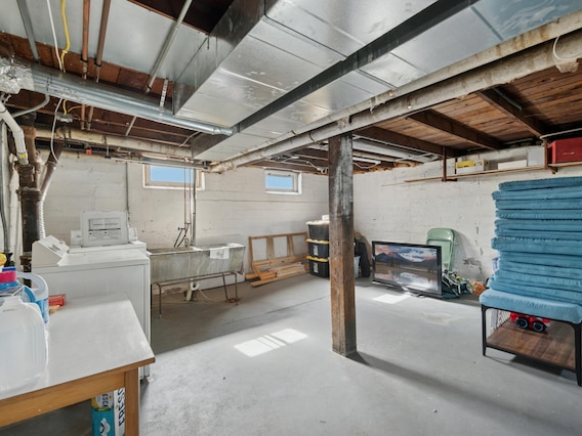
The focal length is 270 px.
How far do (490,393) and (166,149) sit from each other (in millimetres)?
4229

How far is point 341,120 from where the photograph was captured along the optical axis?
2468mm

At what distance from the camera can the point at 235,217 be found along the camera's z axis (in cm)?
547

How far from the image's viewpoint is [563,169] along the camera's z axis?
11.8ft

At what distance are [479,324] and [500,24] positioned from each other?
3.23 meters

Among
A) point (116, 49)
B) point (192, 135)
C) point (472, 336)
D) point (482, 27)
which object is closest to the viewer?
point (482, 27)

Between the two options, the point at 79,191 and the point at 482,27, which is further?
the point at 79,191

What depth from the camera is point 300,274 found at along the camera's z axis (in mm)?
5953

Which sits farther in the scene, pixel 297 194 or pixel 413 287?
pixel 297 194

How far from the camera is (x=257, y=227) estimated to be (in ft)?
19.1

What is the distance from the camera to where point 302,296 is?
14.7ft

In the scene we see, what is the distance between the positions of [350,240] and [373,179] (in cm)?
383

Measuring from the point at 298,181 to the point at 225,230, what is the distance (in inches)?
86.3

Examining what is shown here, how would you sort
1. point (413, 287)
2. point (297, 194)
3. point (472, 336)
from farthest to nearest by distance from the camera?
point (297, 194)
point (413, 287)
point (472, 336)

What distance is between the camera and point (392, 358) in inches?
98.0

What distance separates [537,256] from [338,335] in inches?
75.6

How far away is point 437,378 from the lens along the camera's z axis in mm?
2170

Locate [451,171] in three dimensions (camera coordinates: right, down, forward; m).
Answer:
(2.77, -0.80, 4.56)

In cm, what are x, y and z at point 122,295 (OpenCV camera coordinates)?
(-118, 55, 198)

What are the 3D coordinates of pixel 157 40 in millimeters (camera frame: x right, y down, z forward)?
(-709, -949, 1486)

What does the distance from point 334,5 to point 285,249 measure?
545 cm

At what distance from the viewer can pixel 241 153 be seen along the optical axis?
11.4ft

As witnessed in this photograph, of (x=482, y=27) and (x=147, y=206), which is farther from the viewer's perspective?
(x=147, y=206)
